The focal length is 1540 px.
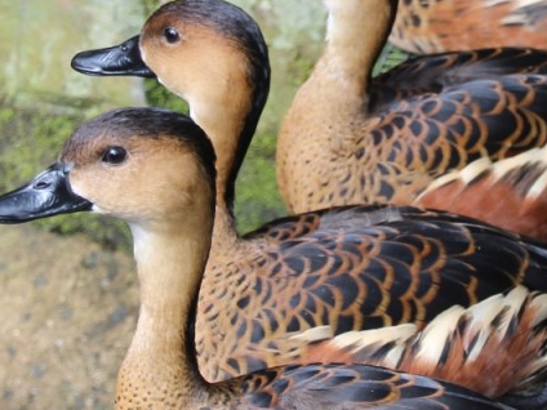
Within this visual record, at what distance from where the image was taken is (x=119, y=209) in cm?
292

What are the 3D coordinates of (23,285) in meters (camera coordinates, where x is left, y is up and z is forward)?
(0.78, -0.25, 4.93)

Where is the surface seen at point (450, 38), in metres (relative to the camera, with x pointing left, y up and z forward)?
(-0.51, 0.48, 4.43)

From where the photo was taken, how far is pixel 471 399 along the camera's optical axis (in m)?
2.81

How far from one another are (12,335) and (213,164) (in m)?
2.06

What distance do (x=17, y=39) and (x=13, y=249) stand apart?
76cm

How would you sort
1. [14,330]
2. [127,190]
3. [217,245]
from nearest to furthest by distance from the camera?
[127,190] < [217,245] < [14,330]

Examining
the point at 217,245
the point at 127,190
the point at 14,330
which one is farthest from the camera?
the point at 14,330

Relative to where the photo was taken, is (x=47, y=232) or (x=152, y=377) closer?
(x=152, y=377)

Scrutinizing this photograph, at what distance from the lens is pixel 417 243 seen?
10.5 feet

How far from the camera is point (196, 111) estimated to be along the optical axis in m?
3.65

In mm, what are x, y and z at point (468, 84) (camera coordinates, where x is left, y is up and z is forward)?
(-481, 297, 3761)

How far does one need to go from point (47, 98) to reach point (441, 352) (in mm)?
2498

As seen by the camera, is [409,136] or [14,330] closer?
[409,136]

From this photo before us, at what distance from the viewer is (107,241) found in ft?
16.5

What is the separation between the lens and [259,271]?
3279 mm

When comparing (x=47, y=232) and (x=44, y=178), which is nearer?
(x=44, y=178)

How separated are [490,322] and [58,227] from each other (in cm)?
226

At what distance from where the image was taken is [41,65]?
5.29 meters

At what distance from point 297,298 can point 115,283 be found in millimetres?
1787

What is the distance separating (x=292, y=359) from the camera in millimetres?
3195

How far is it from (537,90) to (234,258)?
2.96 ft

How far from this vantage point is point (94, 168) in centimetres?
290
